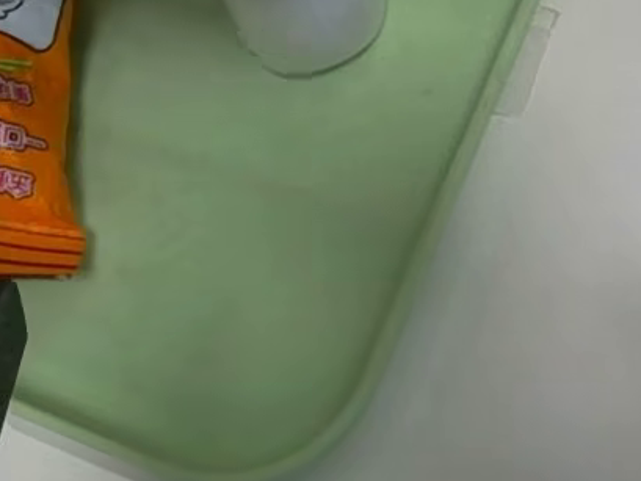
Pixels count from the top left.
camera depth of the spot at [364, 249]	23.7 centimeters
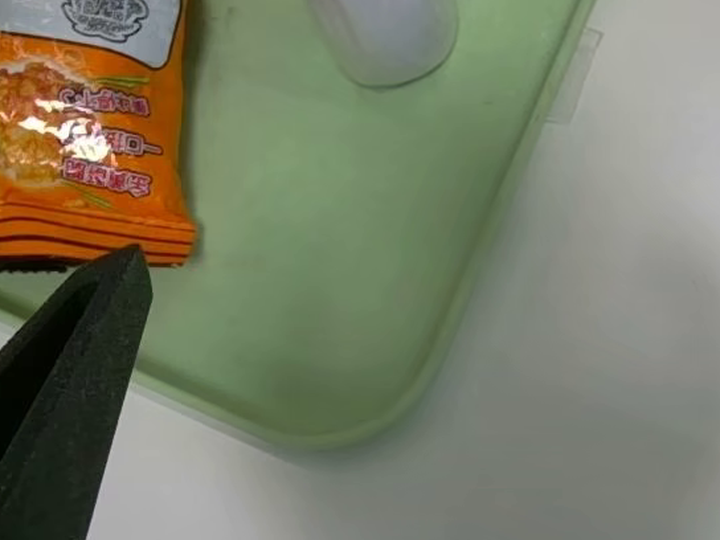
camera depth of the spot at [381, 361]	22.4 centimeters
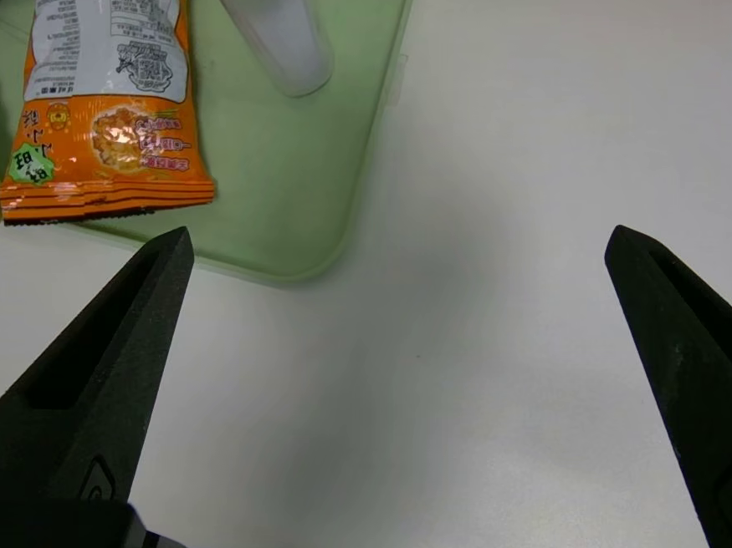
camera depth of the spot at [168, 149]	27.4 centimeters
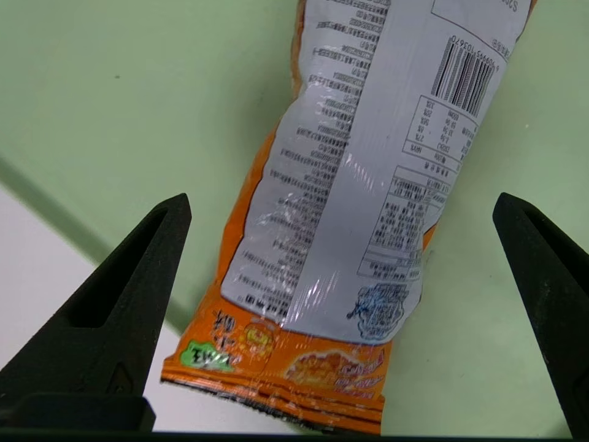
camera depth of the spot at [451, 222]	18.6 centimeters
